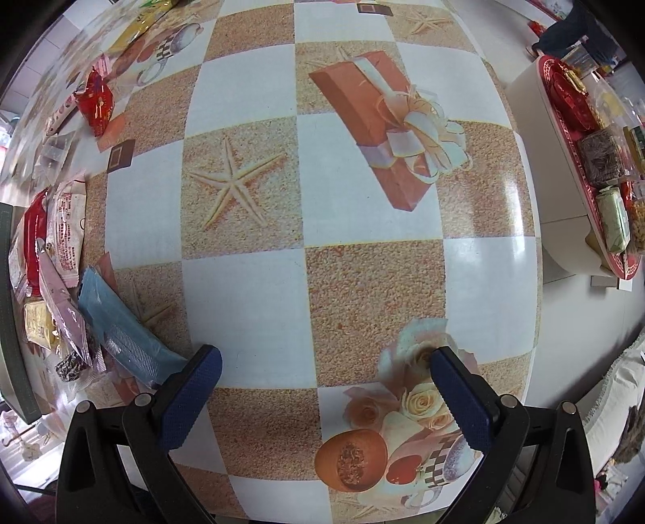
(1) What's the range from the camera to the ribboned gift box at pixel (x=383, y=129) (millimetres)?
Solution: 105 mm
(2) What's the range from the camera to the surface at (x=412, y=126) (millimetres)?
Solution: 105 mm
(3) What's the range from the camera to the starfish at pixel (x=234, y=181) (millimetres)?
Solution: 107 mm
